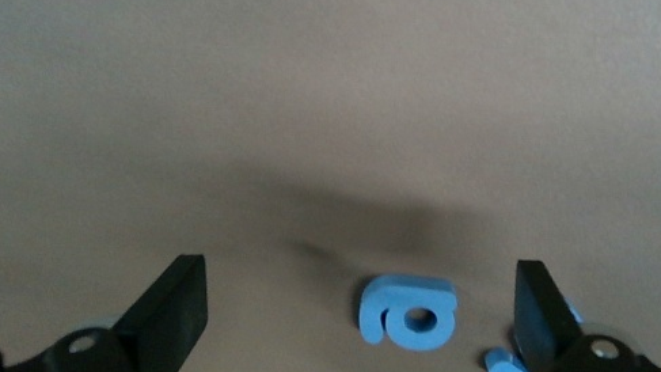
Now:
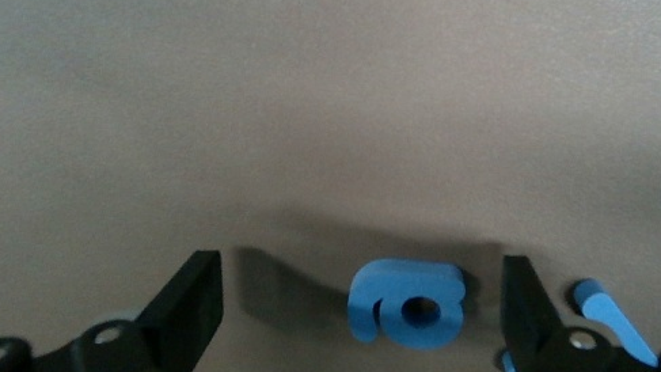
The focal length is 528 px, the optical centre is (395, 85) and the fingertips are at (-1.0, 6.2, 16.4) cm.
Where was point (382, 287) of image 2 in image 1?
[388, 299]
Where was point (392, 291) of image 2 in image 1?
[396, 302]
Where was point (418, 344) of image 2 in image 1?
[418, 345]
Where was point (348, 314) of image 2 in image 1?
[359, 320]
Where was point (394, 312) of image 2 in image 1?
[398, 320]
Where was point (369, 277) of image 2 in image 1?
[377, 291]
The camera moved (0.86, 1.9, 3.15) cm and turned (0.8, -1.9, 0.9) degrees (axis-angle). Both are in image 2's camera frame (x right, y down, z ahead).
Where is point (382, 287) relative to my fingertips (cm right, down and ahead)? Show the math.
In image 1: (388, 299)
Lens distortion: small
Corrected for the turn = (388, 299) rotated by (-0.8, 1.9, -0.9) degrees = (409, 308)
Shift in x = 409 − 382 = 27 px
Pixels from centre = 409 − 395 = 14 px
Depth = (focal length × move right − pixels from centre × move ahead) / shift = (528 × 0.86 − 14 × 3.15) / 27 = (454.08 − 44.1) / 27 = 409.98 / 27 = 15.2 cm
Right of the camera = (x − centre x) × depth / focal length = (382 − 395) × 15.2 / 528 = -0.4 cm
Down from the camera = (y − centre y) × depth / focal length = (287 − 85) × 15.2 / 528 = 5.8 cm
Offset = (right, down, depth) − fingertips = (-0.4, 5.8, 15.2) − (-1.0, 6.2, 16.4) = (0.6, -0.4, -1.2) cm
If I closed now, would that point be between the fingertips? yes
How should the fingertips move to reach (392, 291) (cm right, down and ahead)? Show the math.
In image 1: (396, 302)
Lens distortion: small
Corrected for the turn = (396, 302) rotated by (-0.8, 1.9, -0.9) degrees = (417, 311)
Shift in x = 417 − 392 = 25 px
Pixels from centre = 417 − 395 = 22 px
Depth = (focal length × move right − pixels from centre × move ahead) / shift = (528 × 0.86 − 22 × 3.15) / 25 = (454.08 − 69.3) / 25 = 384.78 / 25 = 15.4 cm
Right of the camera = (x − centre x) × depth / focal length = (392 − 395) × 15.4 / 528 = -0.1 cm
Down from the camera = (y − centre y) × depth / focal length = (291 − 85) × 15.4 / 528 = 6.0 cm
Offset = (right, down, depth) − fingertips = (-0.1, 6.0, 15.4) − (-1.0, 6.2, 16.4) = (0.9, -0.2, -1.0) cm
If I closed now, would that point be between the fingertips? yes
